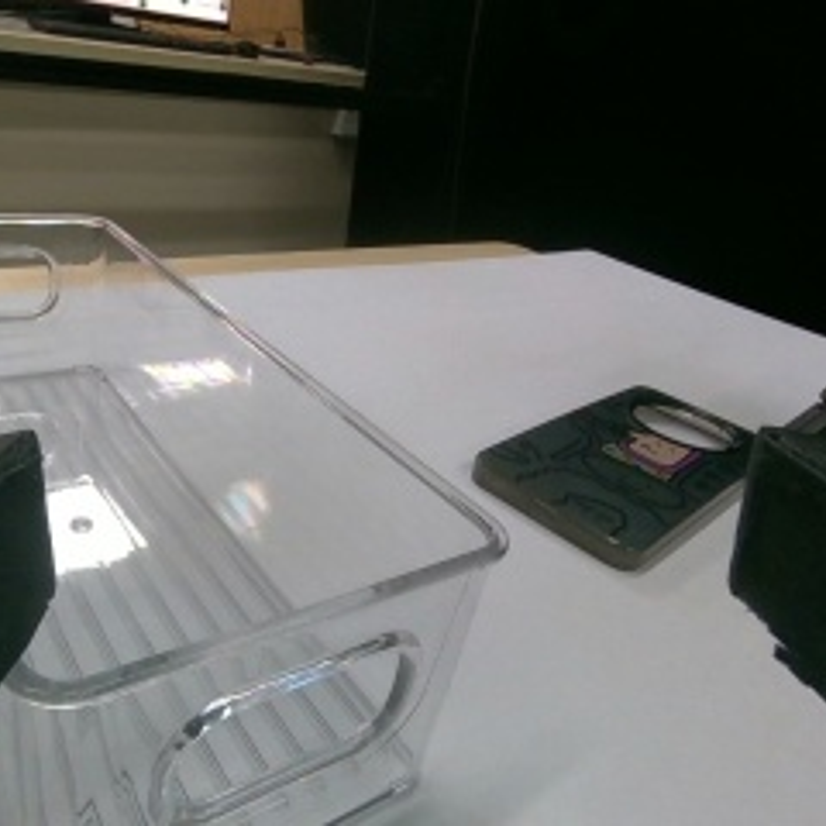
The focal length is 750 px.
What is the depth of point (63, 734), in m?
0.109
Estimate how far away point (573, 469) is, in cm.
31.6
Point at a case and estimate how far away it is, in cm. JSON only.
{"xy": [621, 469], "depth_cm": 32.2}
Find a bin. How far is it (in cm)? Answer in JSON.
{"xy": [156, 517], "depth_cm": 26.7}
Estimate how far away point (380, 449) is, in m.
0.184
